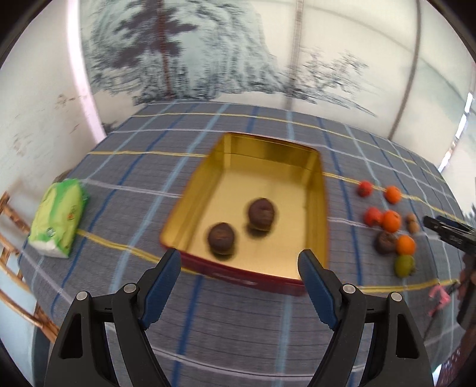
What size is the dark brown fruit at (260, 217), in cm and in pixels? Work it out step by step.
True span ≈ 4.1 cm
Edge pixels: (257, 229), (265, 198)
Apparent span = √((265 - 257)² + (229 - 198)²) = 32 px
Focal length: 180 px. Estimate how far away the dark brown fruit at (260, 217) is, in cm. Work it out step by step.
Distance = focal length × true span / apparent span = 180 × 4.1 / 32 = 23.1 cm
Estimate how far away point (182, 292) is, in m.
0.184
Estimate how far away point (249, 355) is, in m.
0.140
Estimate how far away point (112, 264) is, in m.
0.193
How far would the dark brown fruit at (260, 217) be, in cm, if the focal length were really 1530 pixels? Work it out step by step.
Distance = focal length × true span / apparent span = 1530 × 4.1 / 32 = 196.0 cm
